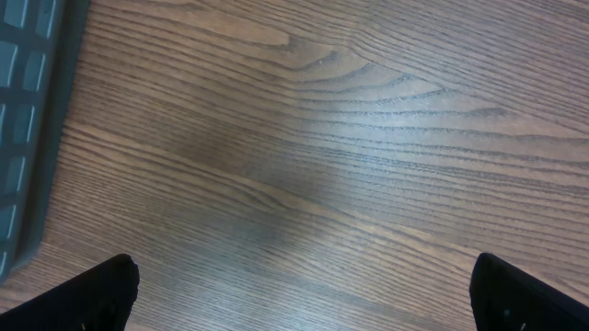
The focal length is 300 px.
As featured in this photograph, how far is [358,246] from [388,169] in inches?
2.84

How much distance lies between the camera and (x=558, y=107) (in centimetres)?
24.6

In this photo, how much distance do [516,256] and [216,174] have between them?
0.27 meters

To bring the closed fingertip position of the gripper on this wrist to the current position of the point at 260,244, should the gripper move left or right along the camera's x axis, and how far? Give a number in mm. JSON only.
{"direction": "left", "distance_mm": 30}

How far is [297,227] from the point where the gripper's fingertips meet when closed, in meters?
0.17

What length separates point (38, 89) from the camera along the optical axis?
7.97 inches

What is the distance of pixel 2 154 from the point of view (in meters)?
0.19

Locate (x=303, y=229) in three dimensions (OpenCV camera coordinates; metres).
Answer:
(0.006, 0.054, 0.260)

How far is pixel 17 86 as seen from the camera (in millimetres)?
186

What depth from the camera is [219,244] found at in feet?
0.86

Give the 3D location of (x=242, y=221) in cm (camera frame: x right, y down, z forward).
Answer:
(-4.6, 4.7, 25.9)

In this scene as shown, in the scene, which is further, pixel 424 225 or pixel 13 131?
pixel 424 225

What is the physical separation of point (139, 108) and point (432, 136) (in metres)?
0.25

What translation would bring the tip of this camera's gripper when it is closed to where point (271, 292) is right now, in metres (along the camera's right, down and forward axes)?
(-0.021, 0.079, 0.172)

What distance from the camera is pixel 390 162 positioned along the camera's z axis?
9.93 inches

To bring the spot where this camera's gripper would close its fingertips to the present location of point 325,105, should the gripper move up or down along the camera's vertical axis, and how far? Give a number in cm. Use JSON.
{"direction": "up", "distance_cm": 8.5}

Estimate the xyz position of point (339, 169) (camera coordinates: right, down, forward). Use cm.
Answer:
(3.6, 0.3, 25.3)

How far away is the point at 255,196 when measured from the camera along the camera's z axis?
0.26m

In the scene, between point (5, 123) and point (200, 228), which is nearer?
point (5, 123)

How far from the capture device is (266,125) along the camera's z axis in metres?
0.25

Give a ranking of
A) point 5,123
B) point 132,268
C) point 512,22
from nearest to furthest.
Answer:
point 132,268 → point 5,123 → point 512,22

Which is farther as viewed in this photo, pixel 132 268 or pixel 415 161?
pixel 415 161

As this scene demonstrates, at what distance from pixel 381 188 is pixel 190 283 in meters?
0.19

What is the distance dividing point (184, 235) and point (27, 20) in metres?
0.18

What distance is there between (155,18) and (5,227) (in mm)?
193

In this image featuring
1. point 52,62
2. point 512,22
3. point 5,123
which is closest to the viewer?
point 5,123

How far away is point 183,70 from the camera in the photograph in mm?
245
